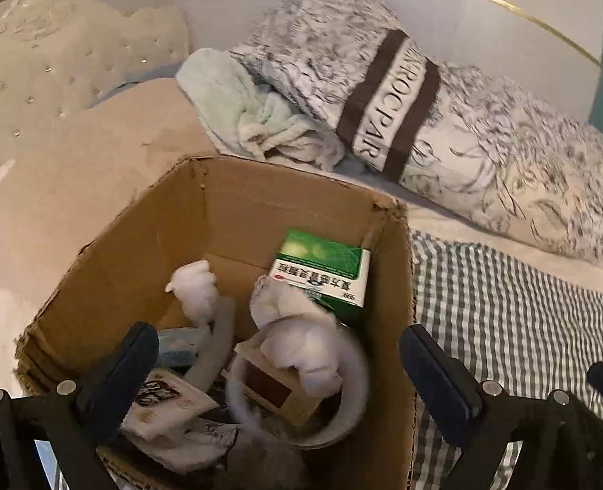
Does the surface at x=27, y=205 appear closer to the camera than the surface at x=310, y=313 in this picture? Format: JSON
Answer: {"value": false}
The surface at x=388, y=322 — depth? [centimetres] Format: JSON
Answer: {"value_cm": 21.1}
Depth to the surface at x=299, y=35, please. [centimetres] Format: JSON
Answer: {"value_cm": 58.3}
